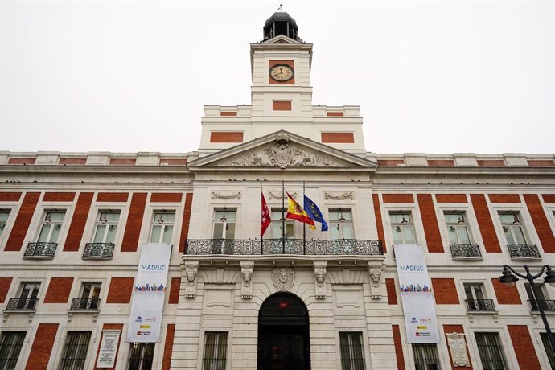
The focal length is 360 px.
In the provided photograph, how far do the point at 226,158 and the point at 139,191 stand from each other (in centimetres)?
480

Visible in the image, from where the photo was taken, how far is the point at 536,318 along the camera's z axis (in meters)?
15.6

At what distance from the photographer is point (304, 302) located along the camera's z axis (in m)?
15.8

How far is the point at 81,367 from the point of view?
48.6 ft

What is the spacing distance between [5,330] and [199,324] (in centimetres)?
828

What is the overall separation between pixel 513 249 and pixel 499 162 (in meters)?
4.98

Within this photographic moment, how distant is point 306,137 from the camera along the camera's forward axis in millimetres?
19156

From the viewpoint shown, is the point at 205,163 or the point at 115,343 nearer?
the point at 115,343

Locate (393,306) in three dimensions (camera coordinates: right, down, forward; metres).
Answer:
(5.13, 5.34, 15.89)

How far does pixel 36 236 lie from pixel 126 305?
6018 mm

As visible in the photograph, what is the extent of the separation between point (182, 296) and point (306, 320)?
552cm

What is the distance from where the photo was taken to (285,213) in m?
18.0

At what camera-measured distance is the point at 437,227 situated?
58.0ft

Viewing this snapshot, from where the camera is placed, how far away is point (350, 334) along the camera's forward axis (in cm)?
1545

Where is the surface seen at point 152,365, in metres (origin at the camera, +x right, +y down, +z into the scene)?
(-5.13, 7.40, 14.75)

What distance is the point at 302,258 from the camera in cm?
1598

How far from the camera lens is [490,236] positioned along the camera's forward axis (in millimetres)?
17469

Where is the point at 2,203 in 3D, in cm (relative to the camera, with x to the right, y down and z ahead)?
(-1400, 96, 1830)

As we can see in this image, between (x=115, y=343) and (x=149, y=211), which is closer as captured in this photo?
(x=115, y=343)

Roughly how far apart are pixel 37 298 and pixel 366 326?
1448cm
